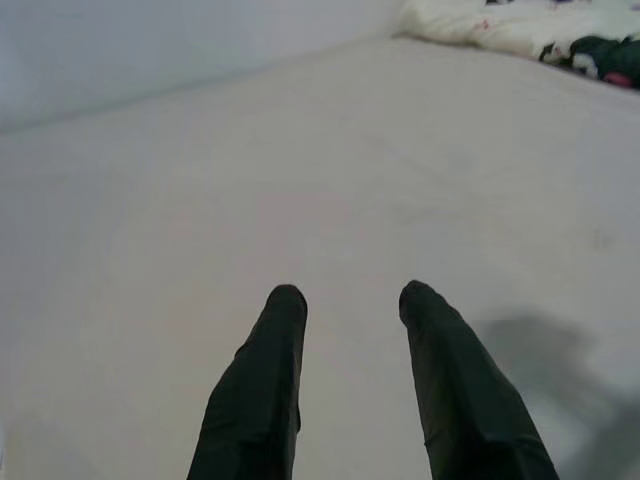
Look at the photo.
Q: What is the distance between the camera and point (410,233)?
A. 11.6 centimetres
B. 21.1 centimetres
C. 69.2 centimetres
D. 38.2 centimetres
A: D
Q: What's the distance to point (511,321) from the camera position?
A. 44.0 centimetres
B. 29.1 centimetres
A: B
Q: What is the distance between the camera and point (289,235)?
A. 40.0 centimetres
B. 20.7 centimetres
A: A
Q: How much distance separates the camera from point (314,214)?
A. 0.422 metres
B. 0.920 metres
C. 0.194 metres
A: A
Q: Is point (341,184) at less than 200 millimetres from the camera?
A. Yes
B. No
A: B
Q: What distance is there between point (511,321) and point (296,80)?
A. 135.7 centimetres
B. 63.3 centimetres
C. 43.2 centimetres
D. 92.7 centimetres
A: B
